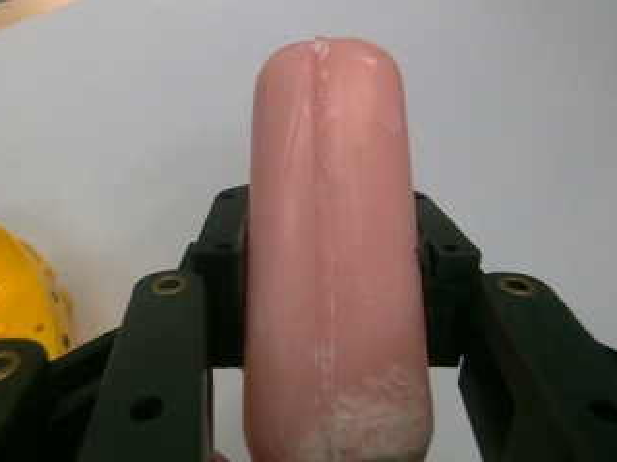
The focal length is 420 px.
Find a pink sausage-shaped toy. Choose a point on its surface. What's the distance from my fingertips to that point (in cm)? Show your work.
Where the fingertips would meet: pixel (310, 212), depth ≈ 10.8 cm
Pink sausage-shaped toy: pixel (335, 368), depth ≈ 7.0 cm
Ahead = object depth − fingertip depth = 7.0 − 10.8 = -3.8 cm
Right of the fingertips ≈ 0.3 cm
Down from the fingertips ≈ 2.8 cm
Distance = √(ahead² + right² + down²) = √((-3.8)² + 0.3² + 2.8²) = 4.7 cm
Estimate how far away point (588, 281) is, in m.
0.24
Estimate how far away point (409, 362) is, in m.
0.07
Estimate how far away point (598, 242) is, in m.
0.25
